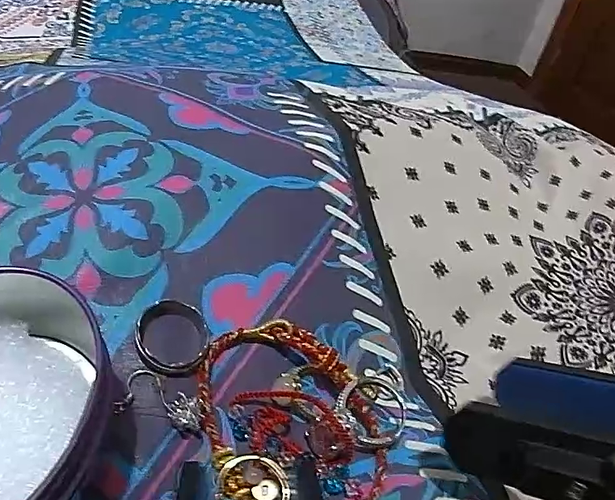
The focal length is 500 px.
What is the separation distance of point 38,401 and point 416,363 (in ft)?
0.405

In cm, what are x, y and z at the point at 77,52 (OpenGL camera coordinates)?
(-14.7, 14.1, -29.2)

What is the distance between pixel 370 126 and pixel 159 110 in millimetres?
90

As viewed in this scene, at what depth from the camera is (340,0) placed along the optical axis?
0.600 meters

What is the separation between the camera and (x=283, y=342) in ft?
0.488

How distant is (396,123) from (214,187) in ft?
0.327

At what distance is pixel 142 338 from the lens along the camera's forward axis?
135 mm

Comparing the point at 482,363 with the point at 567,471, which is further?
the point at 482,363

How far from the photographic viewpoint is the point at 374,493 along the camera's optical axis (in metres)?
0.123

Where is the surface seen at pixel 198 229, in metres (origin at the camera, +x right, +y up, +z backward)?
(-0.035, 0.007, -0.158)

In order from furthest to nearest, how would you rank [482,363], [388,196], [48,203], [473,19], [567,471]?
1. [473,19]
2. [388,196]
3. [482,363]
4. [48,203]
5. [567,471]

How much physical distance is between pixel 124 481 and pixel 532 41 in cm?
228.8

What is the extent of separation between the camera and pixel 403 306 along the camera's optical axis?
0.586 ft

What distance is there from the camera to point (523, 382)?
133 millimetres

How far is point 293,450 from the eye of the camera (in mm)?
128

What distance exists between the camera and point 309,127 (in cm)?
20.6

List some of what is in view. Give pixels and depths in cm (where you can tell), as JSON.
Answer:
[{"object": "dark ring", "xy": [171, 336]}, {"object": "gold pendant", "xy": [254, 493], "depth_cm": 11.5}]

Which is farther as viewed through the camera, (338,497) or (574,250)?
(574,250)
